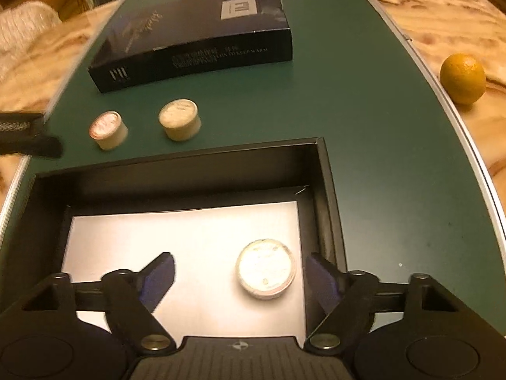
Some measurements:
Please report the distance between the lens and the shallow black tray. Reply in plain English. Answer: The estimated depth of the shallow black tray from the camera is 232 millimeters.
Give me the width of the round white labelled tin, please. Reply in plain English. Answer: The estimated width of the round white labelled tin is 42 millimeters.
